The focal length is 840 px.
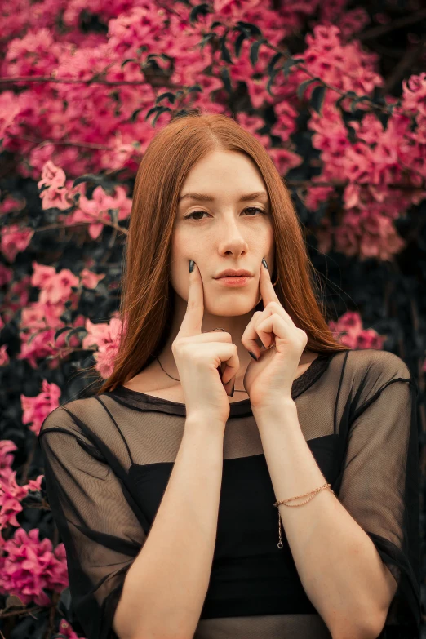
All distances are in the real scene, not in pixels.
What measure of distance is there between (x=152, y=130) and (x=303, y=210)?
53cm

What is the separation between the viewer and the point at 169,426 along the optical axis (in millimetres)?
1659

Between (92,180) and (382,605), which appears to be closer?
(382,605)

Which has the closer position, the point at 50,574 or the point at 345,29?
the point at 50,574

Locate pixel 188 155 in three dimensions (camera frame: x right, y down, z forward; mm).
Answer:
(-49, -325, 1669)

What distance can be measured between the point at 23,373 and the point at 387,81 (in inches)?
61.4

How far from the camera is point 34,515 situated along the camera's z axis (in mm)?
2242

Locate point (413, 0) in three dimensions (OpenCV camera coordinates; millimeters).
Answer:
(672, -1071, 2830)

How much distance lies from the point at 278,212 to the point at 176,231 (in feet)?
0.68

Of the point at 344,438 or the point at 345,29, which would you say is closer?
the point at 344,438

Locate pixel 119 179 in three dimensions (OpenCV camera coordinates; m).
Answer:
(-0.28, -0.42, 2.52)

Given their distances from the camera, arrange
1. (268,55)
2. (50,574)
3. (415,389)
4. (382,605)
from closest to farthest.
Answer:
(382,605) → (415,389) → (50,574) → (268,55)

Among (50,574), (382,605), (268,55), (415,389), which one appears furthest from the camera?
(268,55)

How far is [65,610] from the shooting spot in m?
2.00

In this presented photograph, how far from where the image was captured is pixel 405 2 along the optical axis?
2.65 metres

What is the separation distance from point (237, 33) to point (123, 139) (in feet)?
1.50

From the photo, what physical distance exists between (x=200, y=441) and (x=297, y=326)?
0.40m

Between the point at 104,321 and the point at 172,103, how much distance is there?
621 millimetres

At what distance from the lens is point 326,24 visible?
269 cm

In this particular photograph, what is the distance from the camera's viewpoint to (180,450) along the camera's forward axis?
148 centimetres

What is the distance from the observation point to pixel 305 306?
1776mm

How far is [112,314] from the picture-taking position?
228cm

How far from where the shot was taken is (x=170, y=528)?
4.62 ft
